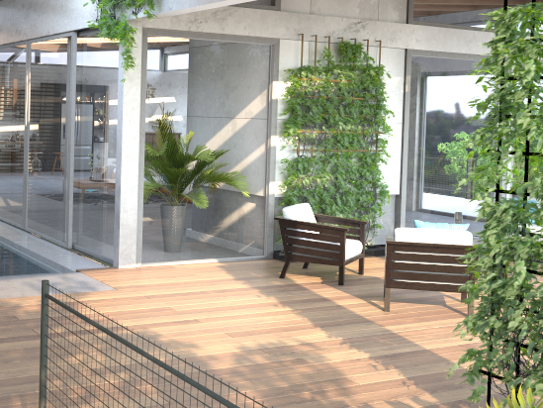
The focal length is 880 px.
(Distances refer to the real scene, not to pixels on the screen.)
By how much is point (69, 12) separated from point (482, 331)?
733cm

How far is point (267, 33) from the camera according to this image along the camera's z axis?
10.3 m

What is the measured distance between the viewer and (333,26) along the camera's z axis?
427 inches

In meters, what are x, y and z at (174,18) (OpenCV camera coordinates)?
(-1.08, -2.07, 9.64)

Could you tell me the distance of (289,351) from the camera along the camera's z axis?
656 centimetres

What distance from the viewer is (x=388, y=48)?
11.4 metres

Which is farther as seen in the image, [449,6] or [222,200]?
[449,6]

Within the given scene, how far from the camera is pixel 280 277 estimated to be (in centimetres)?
944

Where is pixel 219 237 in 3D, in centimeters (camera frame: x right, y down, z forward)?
(-62, 39, 1031)

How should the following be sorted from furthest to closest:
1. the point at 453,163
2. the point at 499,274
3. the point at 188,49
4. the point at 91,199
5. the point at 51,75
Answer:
the point at 453,163, the point at 51,75, the point at 91,199, the point at 188,49, the point at 499,274

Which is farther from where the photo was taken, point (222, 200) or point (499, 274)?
point (222, 200)

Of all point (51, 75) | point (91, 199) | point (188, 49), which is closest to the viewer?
point (188, 49)

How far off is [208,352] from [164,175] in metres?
3.77

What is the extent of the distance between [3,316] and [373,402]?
10.8ft

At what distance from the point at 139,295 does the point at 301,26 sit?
4139 mm

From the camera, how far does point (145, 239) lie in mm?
9790

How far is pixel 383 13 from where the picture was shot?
37.1 feet

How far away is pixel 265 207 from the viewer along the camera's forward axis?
10.6 metres

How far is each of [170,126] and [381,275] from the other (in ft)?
9.40

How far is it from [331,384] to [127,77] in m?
4.33

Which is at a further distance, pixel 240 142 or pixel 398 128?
pixel 398 128

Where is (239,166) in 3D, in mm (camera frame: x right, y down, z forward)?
(-376, -440, 10375)

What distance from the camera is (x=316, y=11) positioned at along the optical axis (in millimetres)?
10729
